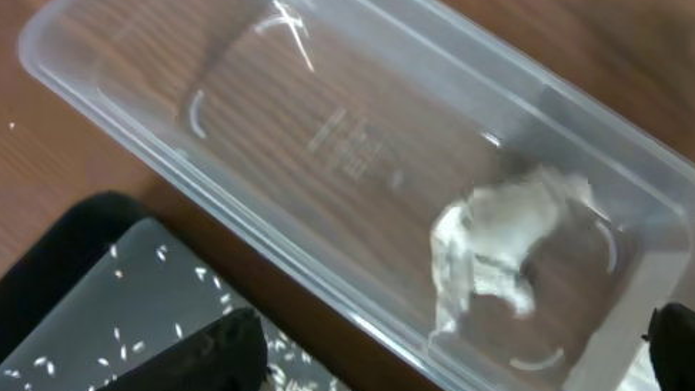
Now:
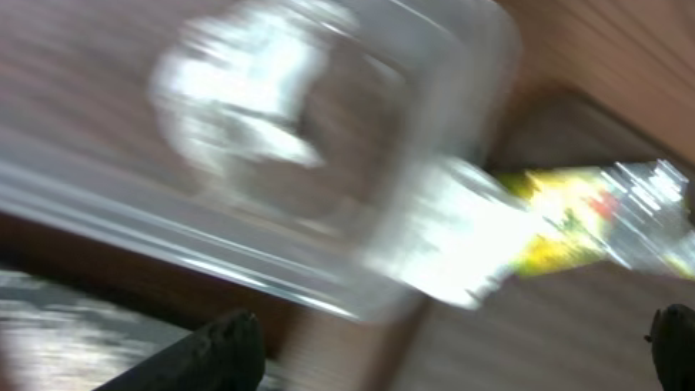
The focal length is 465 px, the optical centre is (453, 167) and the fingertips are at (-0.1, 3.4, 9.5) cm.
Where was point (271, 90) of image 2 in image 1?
[510, 243]
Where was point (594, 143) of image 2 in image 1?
out of view
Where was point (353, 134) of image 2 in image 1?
[573, 290]
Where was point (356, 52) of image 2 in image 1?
[587, 217]
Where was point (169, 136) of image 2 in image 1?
[428, 269]
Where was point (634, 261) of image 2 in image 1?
out of view
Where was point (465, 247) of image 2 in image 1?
out of view
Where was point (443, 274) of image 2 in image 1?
out of view
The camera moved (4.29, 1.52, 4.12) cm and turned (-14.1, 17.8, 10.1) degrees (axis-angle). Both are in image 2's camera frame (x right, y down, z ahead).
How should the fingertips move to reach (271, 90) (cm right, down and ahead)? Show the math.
In image 1: (510, 243)
Lens distortion: small
With the camera's turn undone = (510, 243) rotated by (14.1, -17.8, -10.1) degrees = (367, 129)
Shift in x = 367 - 271 = 96 px
Pixels from centre = 367 - 453 = -86 px
Depth = (focal length * move right - pixels from centre * move ahead) / shift = (465 * 4.29 - (-86) * 4.12) / 96 = (1994.85 - (-354.32)) / 96 = 2349.17 / 96 = 24.5 cm
Right of the camera = (x - centre x) * depth / focal length = (271 - 453) * 24.5 / 465 = -9.6 cm
Down from the camera = (y - centre y) * depth / focal length = (90 - 167) * 24.5 / 465 = -4.1 cm
Offset = (right, down, depth) - fingertips = (-9.6, -4.1, 24.5) - (-0.1, 3.4, 9.5) = (-9.5, -7.5, 15.0) cm
Between the fingers? no
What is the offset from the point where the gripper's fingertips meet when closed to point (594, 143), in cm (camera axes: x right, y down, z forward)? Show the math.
In image 1: out of view, so can't triangulate
Estimated depth: about 30.4 cm
Right of the camera = (x - centre x) * depth / focal length = (594 - 453) * 30.4 / 465 = 9.2 cm
Down from the camera = (y - centre y) * depth / focal length = (143 - 167) * 30.4 / 465 = -1.6 cm
Offset = (right, down, depth) - fingertips = (9.2, -1.6, 30.4) - (-0.1, 3.4, 9.5) = (9.3, -5.0, 20.9) cm
Between the fingers? no
